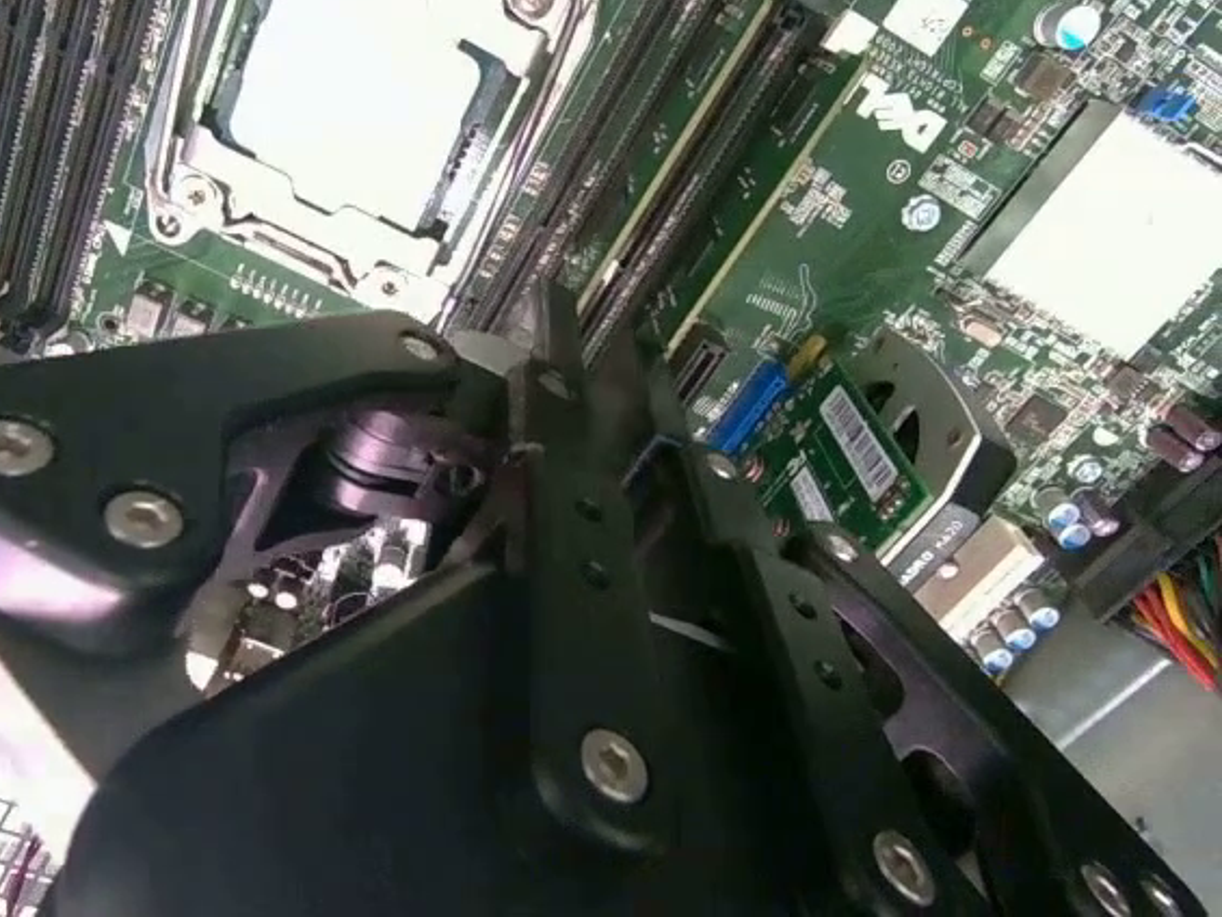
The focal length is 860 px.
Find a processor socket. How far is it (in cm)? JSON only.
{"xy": [396, 46], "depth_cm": 17.0}
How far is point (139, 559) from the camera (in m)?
0.066
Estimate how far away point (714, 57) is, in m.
0.173
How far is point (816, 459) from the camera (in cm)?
17.6
